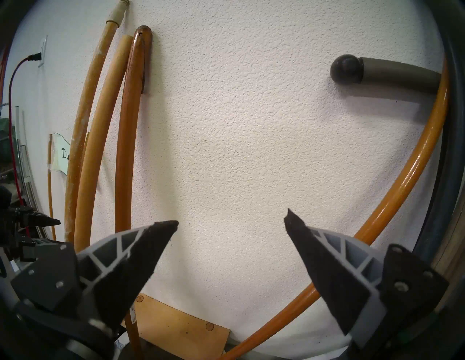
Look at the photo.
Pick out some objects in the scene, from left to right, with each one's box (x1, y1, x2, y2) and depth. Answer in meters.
1. paper sign: [51, 133, 70, 175], 0.488 m
2. light wooden pole: [64, 0, 129, 243], 0.238 m
3. light wooden pole: [74, 35, 133, 253], 0.290 m
4. light wooden pole: [115, 26, 152, 360], 0.287 m
5. wooden board: [135, 293, 230, 360], 0.483 m

